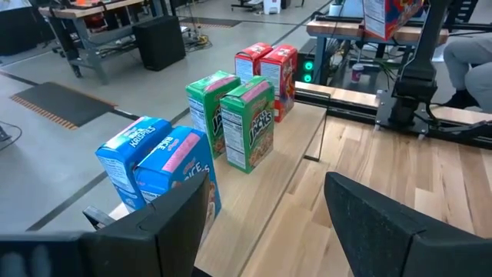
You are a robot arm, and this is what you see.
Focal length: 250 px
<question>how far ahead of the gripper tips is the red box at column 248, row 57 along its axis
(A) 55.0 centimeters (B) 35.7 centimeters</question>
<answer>B</answer>
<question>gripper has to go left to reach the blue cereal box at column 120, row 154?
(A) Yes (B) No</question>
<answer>A</answer>
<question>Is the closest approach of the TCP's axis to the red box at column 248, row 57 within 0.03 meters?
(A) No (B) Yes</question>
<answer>A</answer>
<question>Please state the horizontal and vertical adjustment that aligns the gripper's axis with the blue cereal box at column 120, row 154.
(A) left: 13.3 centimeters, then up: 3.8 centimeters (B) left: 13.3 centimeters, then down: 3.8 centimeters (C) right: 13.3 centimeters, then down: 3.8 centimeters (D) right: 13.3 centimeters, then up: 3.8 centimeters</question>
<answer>B</answer>
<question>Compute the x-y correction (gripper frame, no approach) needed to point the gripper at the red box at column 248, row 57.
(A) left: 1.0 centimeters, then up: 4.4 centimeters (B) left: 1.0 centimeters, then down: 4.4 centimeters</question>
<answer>A</answer>
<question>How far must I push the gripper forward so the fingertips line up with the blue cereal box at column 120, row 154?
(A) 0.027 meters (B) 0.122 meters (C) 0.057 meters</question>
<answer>B</answer>
